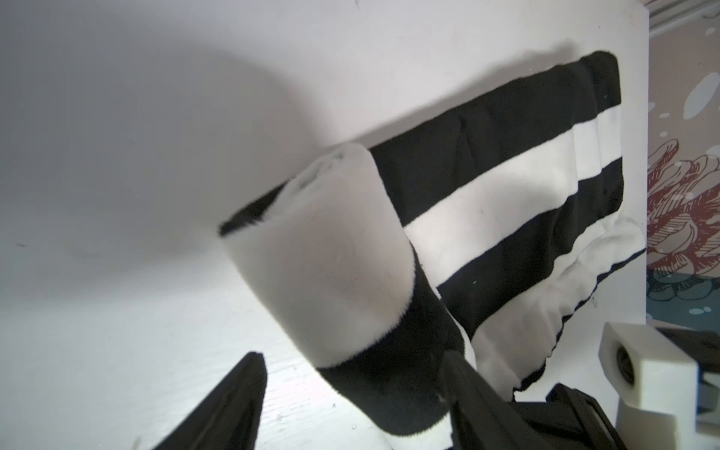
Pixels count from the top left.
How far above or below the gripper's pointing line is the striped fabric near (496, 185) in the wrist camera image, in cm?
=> 1.4 up
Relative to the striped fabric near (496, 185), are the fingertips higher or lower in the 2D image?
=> lower
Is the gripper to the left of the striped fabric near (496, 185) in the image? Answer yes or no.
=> yes
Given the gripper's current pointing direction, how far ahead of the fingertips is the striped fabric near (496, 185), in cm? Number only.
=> 15.0
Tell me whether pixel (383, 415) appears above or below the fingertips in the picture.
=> below
